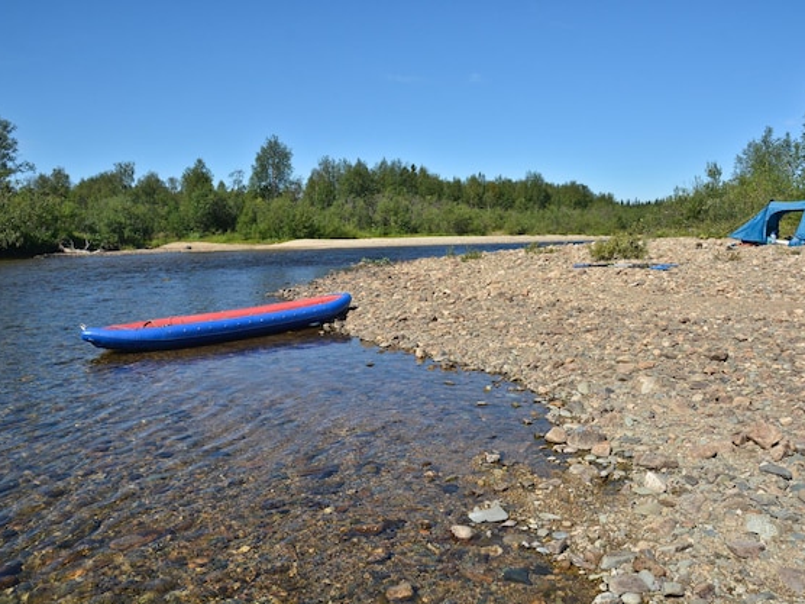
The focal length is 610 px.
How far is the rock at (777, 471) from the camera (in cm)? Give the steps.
Endpoints: (760, 465), (792, 476)
Physical size ≈ 37.3 cm
Size in the image = √((792 − 760)² + (476 − 465)²) = 34 px
Distance = focal length × physical size / size in the image = 610 × 37.3 / 34 = 669.2 cm
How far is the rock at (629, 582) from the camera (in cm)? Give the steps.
Endpoints: (608, 584), (646, 583)
Physical size ≈ 31.5 cm
Size in the image = √((646 − 608)² + (584 − 583)²) = 38 px
Distance = focal length × physical size / size in the image = 610 × 31.5 / 38 = 505.7 cm
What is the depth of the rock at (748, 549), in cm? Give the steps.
Endpoints: (727, 548), (764, 548)
Physical size ≈ 32.4 cm
Size in the image = 764 − 727 = 37 px
Distance = focal length × physical size / size in the image = 610 × 32.4 / 37 = 534.2 cm
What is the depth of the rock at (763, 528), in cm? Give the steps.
Endpoints: (744, 527), (777, 527)
Physical size ≈ 29.9 cm
Size in the image = 777 − 744 = 33 px
Distance = focal length × physical size / size in the image = 610 × 29.9 / 33 = 552.7 cm
